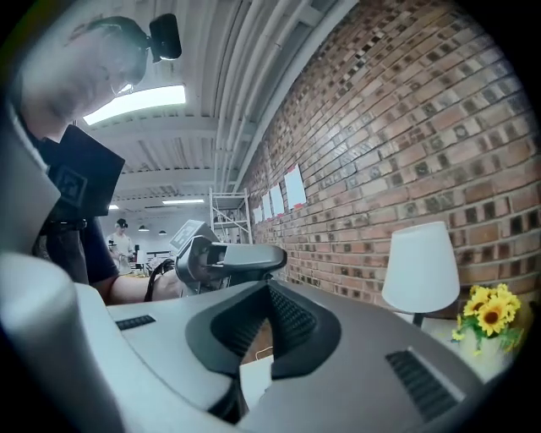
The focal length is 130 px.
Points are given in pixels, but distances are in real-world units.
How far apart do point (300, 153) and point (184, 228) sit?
87.3 cm

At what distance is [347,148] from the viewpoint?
0.52m

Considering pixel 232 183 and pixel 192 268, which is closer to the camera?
pixel 192 268

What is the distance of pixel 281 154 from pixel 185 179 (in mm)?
2718

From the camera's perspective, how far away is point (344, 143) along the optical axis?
0.52 metres

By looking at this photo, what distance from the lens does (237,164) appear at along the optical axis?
265.0 centimetres

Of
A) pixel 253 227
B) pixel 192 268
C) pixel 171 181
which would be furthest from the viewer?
pixel 171 181

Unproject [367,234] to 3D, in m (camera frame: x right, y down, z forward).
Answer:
(0.420, 0.082, 0.463)

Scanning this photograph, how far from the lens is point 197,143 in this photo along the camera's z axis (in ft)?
6.57

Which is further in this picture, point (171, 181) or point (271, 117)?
point (171, 181)

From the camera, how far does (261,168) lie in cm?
151.0

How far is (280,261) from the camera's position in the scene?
0.15 m

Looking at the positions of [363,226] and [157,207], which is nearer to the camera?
[363,226]

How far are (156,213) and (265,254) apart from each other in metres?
5.00

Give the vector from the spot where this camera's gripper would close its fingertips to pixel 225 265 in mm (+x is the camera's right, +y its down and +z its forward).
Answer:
(-45, 7, 35)

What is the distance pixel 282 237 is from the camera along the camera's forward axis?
1134mm

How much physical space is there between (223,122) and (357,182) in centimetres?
161.5

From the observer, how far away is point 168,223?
3650 millimetres

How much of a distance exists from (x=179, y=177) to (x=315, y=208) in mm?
3231

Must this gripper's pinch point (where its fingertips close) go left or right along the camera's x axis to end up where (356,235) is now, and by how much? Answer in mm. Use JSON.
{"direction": "right", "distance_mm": 406}

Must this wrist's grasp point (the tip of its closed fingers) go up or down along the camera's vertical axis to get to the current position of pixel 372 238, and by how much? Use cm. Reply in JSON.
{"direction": "down", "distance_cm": 4.5}

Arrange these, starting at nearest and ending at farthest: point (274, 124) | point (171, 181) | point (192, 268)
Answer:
point (192, 268)
point (274, 124)
point (171, 181)

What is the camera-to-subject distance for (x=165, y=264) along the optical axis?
0.19 meters

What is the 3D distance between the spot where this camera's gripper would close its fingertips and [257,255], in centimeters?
4.1

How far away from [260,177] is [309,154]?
89.2cm

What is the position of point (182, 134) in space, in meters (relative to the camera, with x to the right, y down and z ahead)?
(-1.206, -1.130, 1.377)

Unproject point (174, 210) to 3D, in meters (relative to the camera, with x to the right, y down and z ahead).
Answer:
(-3.117, -0.178, 3.621)
